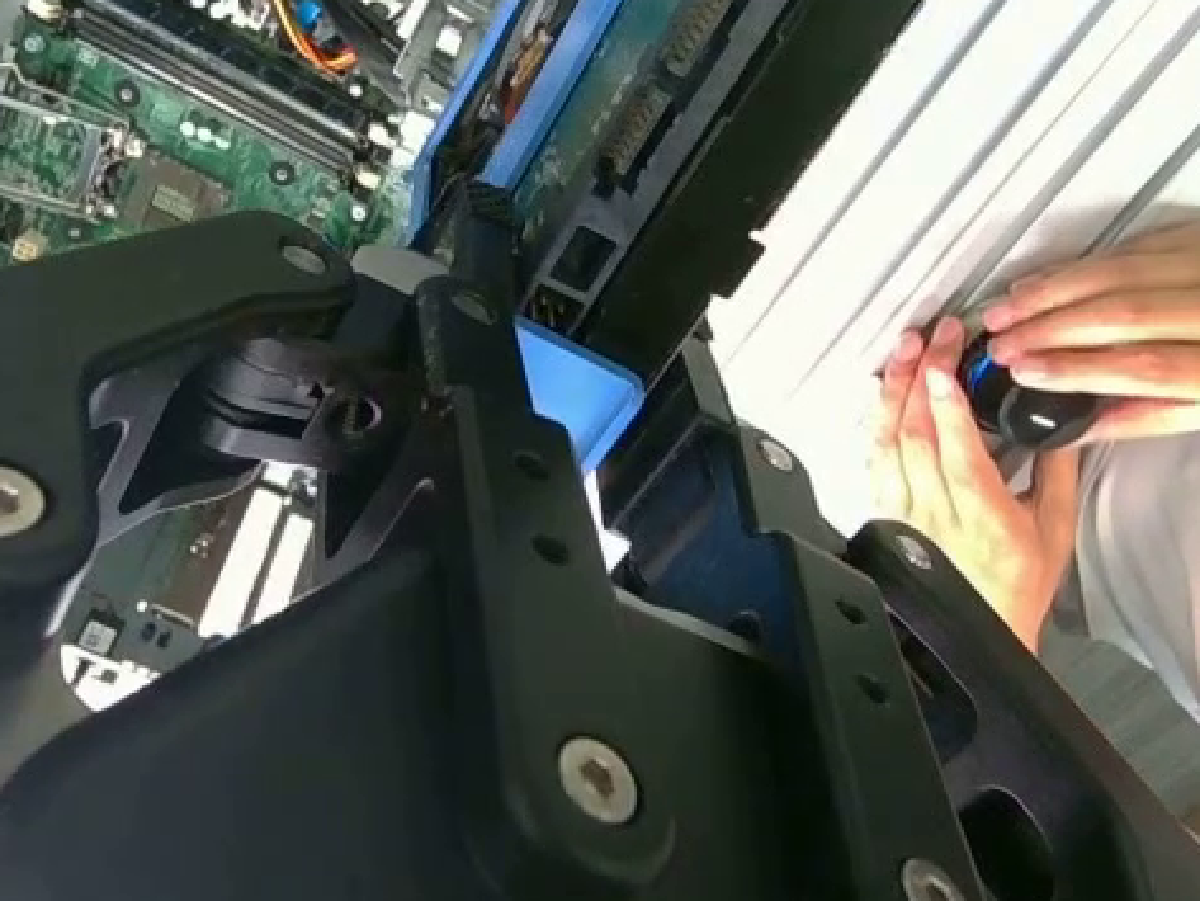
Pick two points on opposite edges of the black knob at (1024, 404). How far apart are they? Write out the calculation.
True span ≈ 6.2 cm
Edge pixels: (961, 368), (1080, 436)
Apparent span = √((1080 - 961)² + (436 - 368)²) = 137 px
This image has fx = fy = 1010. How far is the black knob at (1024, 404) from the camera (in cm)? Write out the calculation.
Depth = focal length · true span / apparent span = 1010 · 6.2 / 137 = 45.7 cm
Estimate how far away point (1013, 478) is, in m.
0.508
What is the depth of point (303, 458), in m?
0.115
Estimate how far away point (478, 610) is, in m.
0.072
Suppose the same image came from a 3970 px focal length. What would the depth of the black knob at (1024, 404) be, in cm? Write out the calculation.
Depth = focal length · true span / apparent span = 3970 · 6.2 / 137 = 179.7 cm
